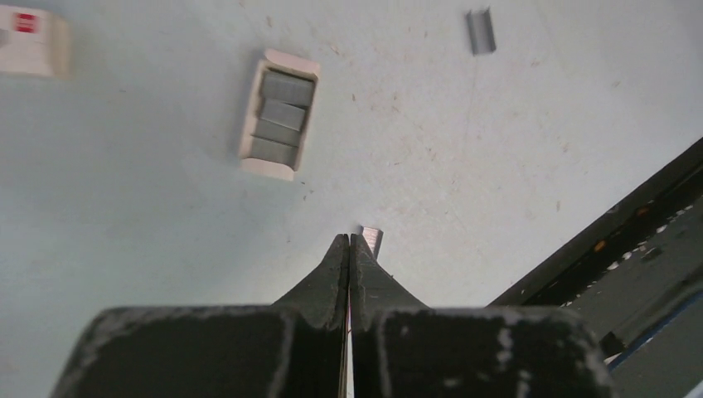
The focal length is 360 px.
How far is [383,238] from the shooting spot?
21.8cm

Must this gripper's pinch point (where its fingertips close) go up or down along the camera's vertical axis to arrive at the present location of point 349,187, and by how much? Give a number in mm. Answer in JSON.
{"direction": "up", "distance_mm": 25}

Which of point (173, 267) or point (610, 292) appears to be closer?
point (173, 267)

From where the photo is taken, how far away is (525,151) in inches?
9.16

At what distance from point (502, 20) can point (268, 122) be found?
161 mm

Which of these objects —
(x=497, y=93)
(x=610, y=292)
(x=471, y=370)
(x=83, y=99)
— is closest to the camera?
(x=471, y=370)

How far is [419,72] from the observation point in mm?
216

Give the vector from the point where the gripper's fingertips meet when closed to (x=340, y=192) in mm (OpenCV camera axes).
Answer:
(-6, -22, 62)

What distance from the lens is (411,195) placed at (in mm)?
220

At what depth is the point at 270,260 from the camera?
207 mm

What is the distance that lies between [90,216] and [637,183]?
1.144 feet

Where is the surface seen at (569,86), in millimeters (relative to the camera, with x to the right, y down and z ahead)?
(145, -76, 236)

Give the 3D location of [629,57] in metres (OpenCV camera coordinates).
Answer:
(0.190, -0.098, 0.243)

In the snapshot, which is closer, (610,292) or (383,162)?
(383,162)

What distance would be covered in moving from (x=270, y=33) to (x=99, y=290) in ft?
0.555

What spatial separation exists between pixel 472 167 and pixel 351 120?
8.3cm

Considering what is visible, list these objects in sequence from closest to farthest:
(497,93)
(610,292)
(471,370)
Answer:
(471,370) < (497,93) < (610,292)

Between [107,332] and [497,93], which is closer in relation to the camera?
[107,332]

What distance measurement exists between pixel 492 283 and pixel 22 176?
275mm

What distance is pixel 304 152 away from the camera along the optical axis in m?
0.206

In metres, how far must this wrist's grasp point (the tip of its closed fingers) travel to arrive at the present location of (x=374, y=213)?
0.069

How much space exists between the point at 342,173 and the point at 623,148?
0.200 metres

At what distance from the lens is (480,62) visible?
0.732 ft

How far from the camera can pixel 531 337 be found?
0.105 ft

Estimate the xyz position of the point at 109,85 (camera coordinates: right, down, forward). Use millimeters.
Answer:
(-129, -60, 186)

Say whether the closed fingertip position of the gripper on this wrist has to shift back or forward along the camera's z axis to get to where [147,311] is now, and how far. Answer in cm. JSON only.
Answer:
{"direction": "back", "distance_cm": 11.5}

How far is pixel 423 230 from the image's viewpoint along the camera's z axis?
223 millimetres
